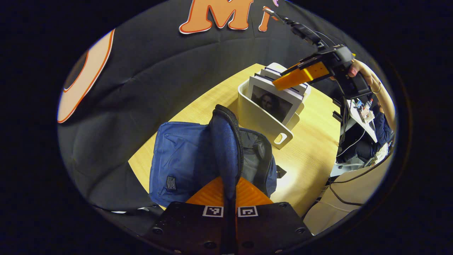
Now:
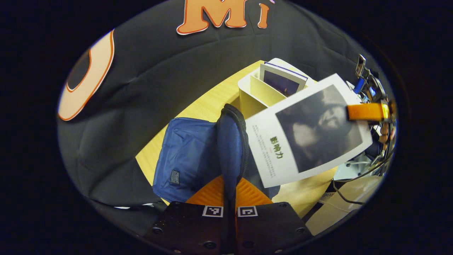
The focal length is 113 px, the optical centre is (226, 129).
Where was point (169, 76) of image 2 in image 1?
[166, 78]
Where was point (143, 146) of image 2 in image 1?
[136, 149]
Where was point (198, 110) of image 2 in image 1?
[193, 113]
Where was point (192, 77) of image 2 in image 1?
[188, 79]
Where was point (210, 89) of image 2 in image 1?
[205, 92]
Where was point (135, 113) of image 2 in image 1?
[128, 116]
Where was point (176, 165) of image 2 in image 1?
[171, 171]
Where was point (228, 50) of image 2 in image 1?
[227, 53]
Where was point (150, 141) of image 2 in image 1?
[143, 145]
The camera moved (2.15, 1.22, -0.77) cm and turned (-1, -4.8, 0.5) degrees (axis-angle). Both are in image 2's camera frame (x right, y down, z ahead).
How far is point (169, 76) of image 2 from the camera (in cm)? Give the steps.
In image 1: (166, 78)
Lens distortion: too large to triangulate
Estimated depth: about 30.3 cm
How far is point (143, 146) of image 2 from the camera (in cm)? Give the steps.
In image 1: (136, 149)
Lens distortion: too large to triangulate
Estimated depth: about 40.3 cm
